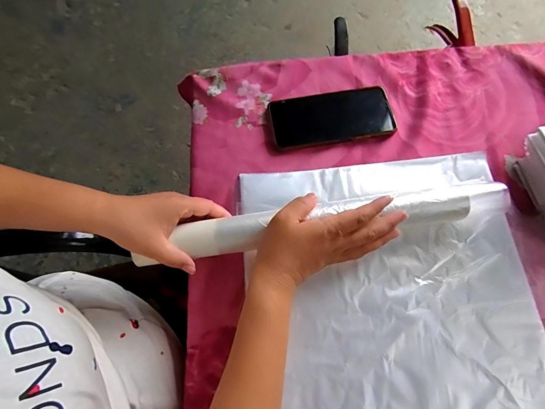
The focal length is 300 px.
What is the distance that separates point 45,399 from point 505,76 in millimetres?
606

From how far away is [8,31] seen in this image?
3.823 ft

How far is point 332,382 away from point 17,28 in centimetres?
162.1

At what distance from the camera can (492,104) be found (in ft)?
1.338

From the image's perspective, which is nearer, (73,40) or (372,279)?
(372,279)

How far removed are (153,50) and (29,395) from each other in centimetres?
132.6

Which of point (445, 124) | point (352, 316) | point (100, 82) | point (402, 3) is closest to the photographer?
point (352, 316)

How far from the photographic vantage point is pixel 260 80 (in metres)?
0.439

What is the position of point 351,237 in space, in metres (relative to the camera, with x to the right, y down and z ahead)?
(0.077, 0.032, 0.297)

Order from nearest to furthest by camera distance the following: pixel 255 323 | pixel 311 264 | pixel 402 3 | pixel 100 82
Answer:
pixel 255 323
pixel 311 264
pixel 100 82
pixel 402 3

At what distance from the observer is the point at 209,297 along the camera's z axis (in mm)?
350

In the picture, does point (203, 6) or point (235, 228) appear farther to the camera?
point (203, 6)

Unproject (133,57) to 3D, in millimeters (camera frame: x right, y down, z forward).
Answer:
(-561, -592, 1214)

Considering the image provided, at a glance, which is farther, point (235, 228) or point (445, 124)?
point (445, 124)

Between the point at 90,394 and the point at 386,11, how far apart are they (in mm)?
1541

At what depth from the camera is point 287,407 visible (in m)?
0.297

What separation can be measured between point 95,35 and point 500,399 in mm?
1592

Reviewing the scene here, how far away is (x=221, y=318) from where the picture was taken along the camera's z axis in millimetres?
335

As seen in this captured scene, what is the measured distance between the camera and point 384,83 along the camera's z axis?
1.417 ft

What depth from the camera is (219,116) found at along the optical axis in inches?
16.80

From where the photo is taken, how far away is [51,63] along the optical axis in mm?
1157

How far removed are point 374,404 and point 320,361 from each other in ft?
0.213

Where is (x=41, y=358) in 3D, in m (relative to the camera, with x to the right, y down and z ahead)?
(-0.151, 0.101, 0.197)
